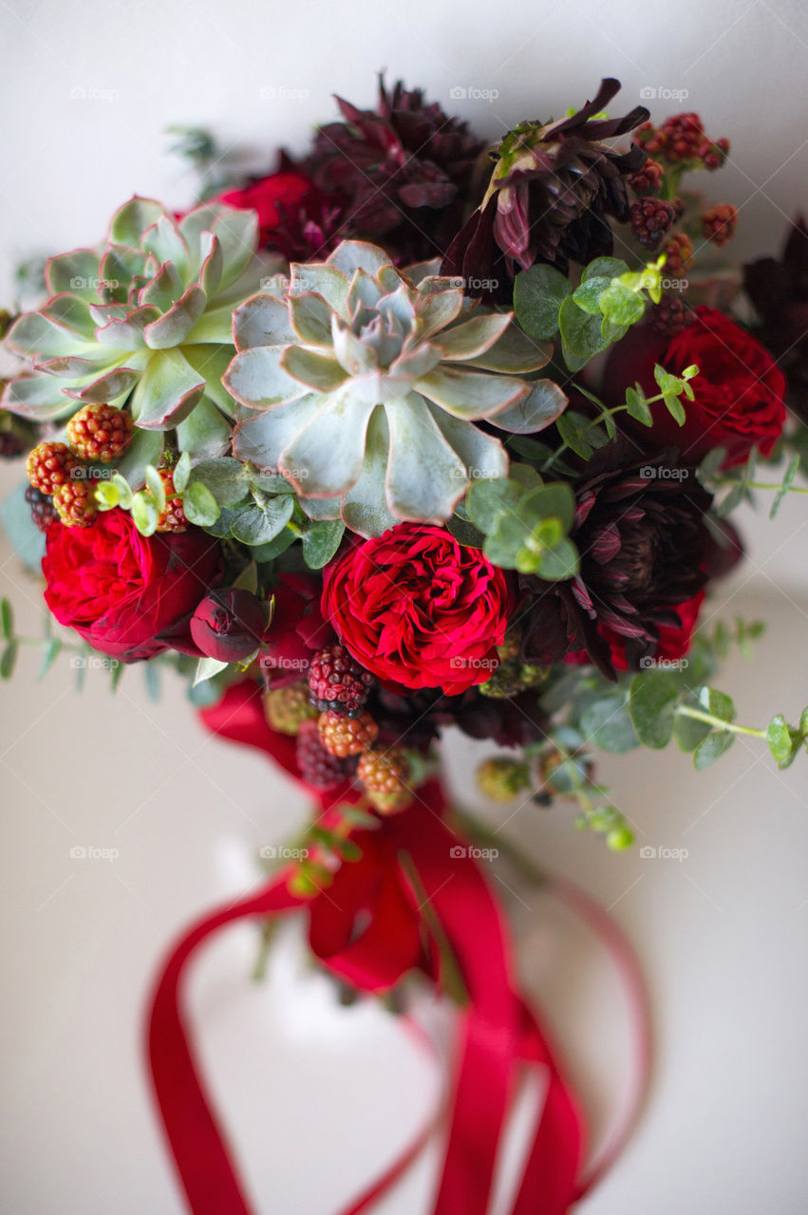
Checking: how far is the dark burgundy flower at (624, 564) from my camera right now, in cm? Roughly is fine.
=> Maybe 29 cm.
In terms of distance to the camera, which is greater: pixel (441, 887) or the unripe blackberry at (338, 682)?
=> My answer is pixel (441, 887).
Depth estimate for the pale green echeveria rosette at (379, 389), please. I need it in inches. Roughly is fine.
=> The pale green echeveria rosette at (379, 389) sits about 10 in away.
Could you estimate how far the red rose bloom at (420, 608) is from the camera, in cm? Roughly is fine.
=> 29 cm or so.
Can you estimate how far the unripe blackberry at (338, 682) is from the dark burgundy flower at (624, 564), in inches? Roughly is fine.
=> Straight line: 4 in.
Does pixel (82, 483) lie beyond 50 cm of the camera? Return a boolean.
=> false
